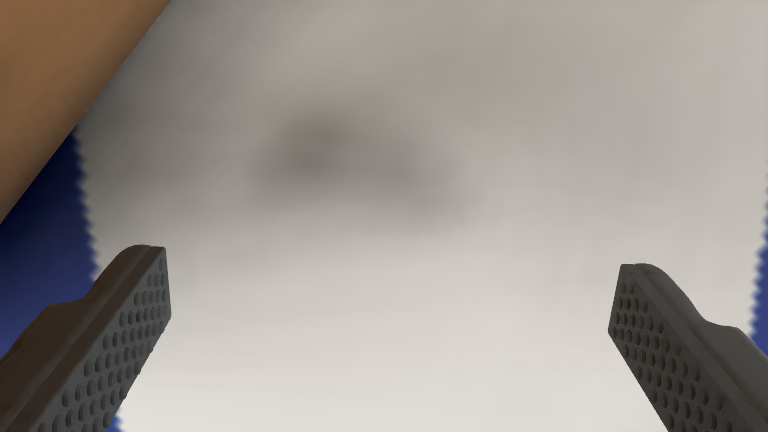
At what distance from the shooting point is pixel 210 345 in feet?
0.75

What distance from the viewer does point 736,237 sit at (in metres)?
0.22

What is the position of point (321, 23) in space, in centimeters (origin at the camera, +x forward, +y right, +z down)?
(19.8, -1.9, -5.9)

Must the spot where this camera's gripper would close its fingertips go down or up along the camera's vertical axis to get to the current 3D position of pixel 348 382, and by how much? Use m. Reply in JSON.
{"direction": "down", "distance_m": 0.041}

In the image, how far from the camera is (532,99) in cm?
20.5

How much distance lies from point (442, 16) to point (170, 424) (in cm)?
17.0

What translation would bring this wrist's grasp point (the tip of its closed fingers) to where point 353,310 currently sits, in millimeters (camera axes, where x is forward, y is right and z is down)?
(61, -13, 14)

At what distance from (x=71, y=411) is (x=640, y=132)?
6.97 inches

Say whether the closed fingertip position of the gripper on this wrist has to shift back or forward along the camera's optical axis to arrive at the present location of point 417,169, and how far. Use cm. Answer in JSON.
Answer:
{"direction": "forward", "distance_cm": 4.8}

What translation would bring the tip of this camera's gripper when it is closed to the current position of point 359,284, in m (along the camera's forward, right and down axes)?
(0.059, -0.011, 0.005)

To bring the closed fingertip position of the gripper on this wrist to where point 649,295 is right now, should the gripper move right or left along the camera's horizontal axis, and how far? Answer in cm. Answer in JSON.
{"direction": "right", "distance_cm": 5.7}

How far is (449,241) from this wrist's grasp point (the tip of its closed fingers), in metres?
0.06

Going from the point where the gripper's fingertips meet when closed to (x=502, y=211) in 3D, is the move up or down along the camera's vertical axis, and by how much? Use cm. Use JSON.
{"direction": "up", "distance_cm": 2.0}

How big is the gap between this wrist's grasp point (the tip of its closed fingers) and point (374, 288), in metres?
0.06

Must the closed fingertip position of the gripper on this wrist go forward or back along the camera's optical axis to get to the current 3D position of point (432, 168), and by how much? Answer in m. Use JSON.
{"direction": "forward", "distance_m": 0.048}

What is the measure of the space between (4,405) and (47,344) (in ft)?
0.06

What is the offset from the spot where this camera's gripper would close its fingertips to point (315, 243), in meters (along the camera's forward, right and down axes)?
(0.055, -0.025, -0.009)

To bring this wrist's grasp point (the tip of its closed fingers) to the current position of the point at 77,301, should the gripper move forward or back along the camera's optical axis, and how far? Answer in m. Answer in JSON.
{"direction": "back", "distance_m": 0.033}

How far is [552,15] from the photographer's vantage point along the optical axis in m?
0.20

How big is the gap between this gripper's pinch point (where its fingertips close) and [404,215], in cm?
5.6
